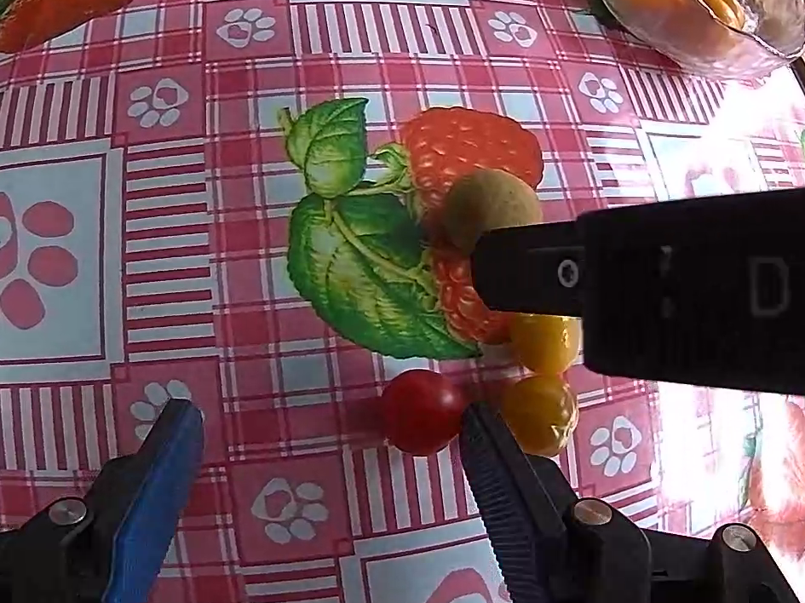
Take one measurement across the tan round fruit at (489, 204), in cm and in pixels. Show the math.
Actual size ≈ 2.6 cm
Endpoints: (443, 226), (529, 186)
Size in pixels = sqrt((529 - 443)^2 + (226 - 186)^2) = 95 px
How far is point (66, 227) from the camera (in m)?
0.141
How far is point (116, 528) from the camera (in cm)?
7.1
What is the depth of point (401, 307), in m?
0.143
